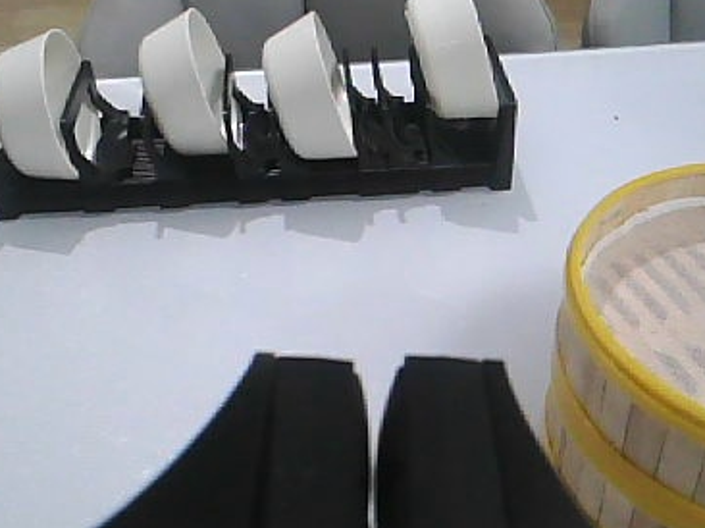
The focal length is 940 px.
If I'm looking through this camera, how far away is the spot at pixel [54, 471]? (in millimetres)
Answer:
540 mm.
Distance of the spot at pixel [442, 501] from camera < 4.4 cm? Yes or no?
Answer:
No.
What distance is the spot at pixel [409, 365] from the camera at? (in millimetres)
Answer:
112 mm.
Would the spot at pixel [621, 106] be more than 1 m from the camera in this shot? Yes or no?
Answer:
No.
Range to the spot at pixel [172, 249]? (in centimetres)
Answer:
69.3 cm.
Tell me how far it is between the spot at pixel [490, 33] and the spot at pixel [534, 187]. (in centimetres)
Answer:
26.8 cm.
